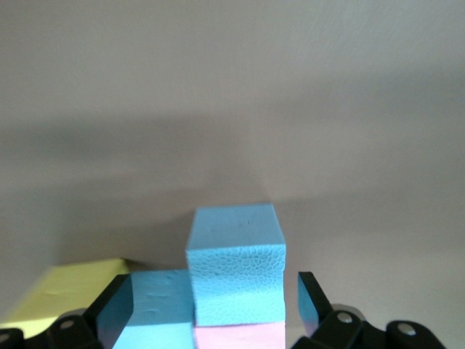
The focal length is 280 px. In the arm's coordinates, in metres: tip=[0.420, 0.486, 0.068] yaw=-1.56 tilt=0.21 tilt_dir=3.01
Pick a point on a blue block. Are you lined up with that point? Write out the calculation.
Blue block: pixel (236, 246)
Where the gripper would land: (216, 268)
Error right in the picture ≈ 0.012 m
Error up in the picture ≈ 0.014 m
Picture right, in the arm's axes = (cos(yaw), sin(yaw)) = (cos(-1.56), sin(-1.56)) = (0.011, -1.000)
Picture up, in the arm's axes = (-sin(yaw), cos(yaw)) = (1.000, 0.011)
Move = error right · picture right + error up · picture up = 0.012 · (0.011, -1.000) + 0.014 · (1.000, 0.011) = (0.014, -0.012) m
Target = tip + move = (0.420, 0.486) + (0.014, -0.012) = (0.434, 0.474) m
Length of the move = √(0.014² + (-0.012)²) = 0.018 m
Lined up (within 0.02 m)? 0.018 < 0.02, so yes
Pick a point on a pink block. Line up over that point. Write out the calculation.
Pink block: pixel (262, 336)
Where the gripper would land: (216, 268)
Error right in the picture ≈ 0.029 m
Error up in the picture ≈ -0.057 m
Picture right, in the arm's axes = (cos(yaw), sin(yaw)) = (cos(-1.56), sin(-1.56)) = (0.011, -1.000)
Picture up, in the arm's axes = (-sin(yaw), cos(yaw)) = (1.000, 0.011)
Move = error right · picture right + error up · picture up = 0.029 · (0.011, -1.000) + (-0.057) · (1.000, 0.011) = (-0.057, -0.030) m
Target = tip + move = (0.420, 0.486) + (-0.057, -0.030) = (0.363, 0.456) m
Length of the move = √((-0.057)² + (-0.030)²) = 0.064 m
Lined up before moving (within 0.02 m)? 0.064 ≥ 0.02, so no
